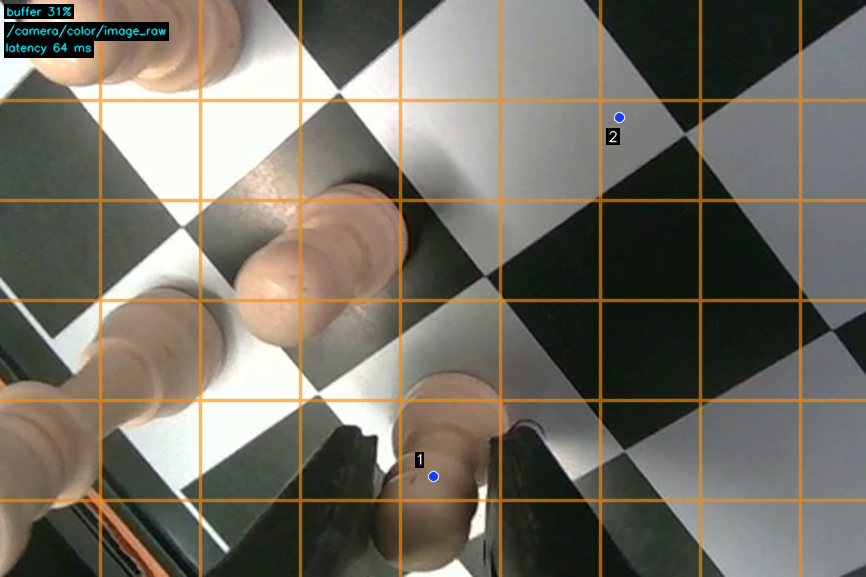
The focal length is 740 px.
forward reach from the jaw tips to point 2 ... 17 millimeters
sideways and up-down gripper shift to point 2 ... Right 22 millimeters; up 42 millimeters
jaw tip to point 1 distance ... 11 millimeters
